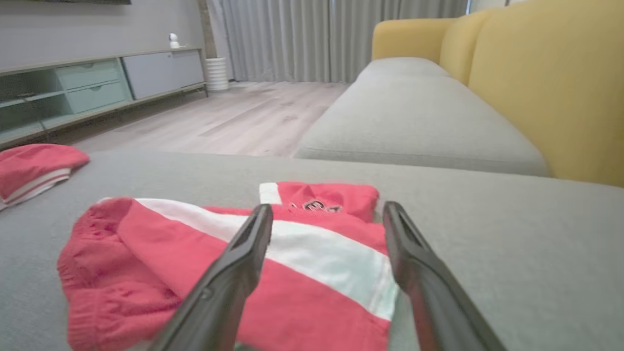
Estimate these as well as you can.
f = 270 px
I need to know which is nearer the camera, the garment located at <324, 256> or the spot at <294, 30>.
Answer: The garment located at <324, 256>
I need to know which is nearer the camera, the spot at <270, 291> or the spot at <424, 32>.
Answer: The spot at <270, 291>
I need to know which is nearer the camera, the spot at <303, 0> or the spot at <158, 268>.
Answer: The spot at <158, 268>
I need to know which is nearer the camera, the spot at <467, 236> or the spot at <214, 103>.
Answer: The spot at <467, 236>
how far is the garment located at <324, 256> from the spot at <424, 32> in real life
Give it in m.
Answer: 2.78 m
